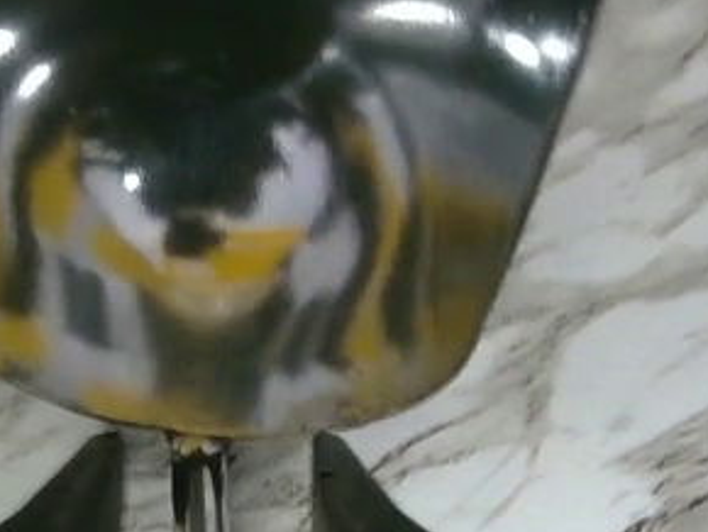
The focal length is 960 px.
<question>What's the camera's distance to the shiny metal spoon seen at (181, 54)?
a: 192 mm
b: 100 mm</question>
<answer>b</answer>
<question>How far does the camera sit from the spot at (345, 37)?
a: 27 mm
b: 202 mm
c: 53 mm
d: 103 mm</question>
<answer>d</answer>
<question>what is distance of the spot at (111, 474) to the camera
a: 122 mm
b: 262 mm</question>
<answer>a</answer>
